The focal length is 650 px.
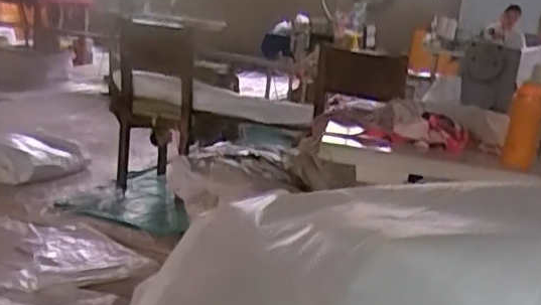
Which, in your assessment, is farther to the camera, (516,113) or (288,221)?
(516,113)

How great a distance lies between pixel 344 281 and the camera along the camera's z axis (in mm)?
397

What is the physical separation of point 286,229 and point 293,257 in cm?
5.0

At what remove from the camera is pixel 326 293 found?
0.399 meters

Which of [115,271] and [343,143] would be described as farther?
[115,271]

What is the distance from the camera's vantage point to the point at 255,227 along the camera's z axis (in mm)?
525

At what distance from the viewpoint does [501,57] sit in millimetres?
2096

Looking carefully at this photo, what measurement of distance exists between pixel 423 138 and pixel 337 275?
110.1 cm

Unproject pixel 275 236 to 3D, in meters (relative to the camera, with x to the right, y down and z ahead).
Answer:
(0.004, 0.064, 0.494)

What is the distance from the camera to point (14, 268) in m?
2.189

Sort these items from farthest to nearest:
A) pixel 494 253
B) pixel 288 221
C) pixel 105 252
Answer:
pixel 105 252 → pixel 288 221 → pixel 494 253

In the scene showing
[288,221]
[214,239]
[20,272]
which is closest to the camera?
[288,221]

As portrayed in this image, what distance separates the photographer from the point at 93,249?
238.6 centimetres

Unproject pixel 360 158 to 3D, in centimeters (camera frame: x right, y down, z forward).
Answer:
(20.0, 1.4, 145.2)

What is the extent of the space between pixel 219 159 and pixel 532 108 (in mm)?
1118

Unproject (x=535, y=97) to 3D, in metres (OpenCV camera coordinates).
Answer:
(0.538, -0.112, 1.321)

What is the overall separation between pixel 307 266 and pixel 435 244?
8.5cm

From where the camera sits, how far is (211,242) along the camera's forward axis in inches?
22.49

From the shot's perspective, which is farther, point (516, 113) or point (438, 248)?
point (516, 113)

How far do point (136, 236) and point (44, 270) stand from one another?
0.449 meters

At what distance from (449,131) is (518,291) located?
3.671 feet

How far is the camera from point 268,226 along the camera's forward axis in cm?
51.4

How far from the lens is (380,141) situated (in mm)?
1458
